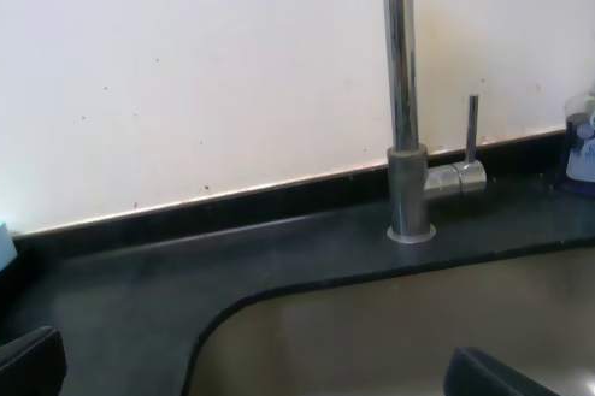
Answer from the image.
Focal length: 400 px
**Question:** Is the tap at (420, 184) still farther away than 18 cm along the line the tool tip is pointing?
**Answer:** Yes.

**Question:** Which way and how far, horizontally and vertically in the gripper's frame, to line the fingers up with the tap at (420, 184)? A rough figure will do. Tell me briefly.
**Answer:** It's 0.15 m to the right and 0.07 m down.

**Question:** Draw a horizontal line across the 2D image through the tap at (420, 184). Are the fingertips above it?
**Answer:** No.

